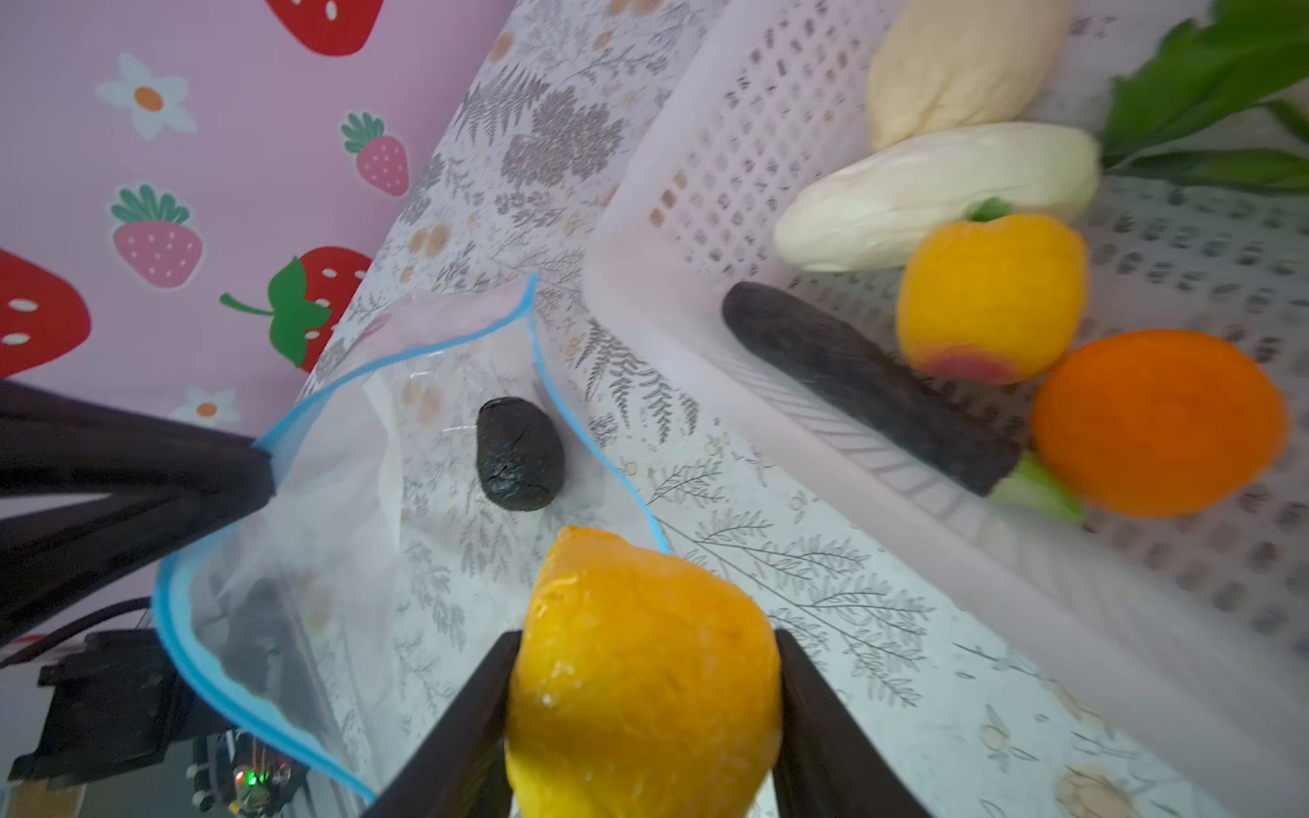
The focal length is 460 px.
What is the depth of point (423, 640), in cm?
34.8
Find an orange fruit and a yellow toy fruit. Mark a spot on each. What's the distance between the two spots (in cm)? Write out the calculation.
Orange fruit: pixel (1161, 418), depth ≈ 14.4 cm
Yellow toy fruit: pixel (643, 728), depth ≈ 6.9 cm
Difference in the image plane ≈ 16.7 cm
Depth difference = 14.4 - 6.9 = 7.5 cm
Straight-line distance = √(difference in the image plane² + depth difference²) = √(16.7² + 7.5²) = 18.3 cm
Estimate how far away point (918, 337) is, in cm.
18.7
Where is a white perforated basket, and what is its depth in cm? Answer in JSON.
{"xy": [752, 109], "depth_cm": 22.5}
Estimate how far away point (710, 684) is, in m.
0.072
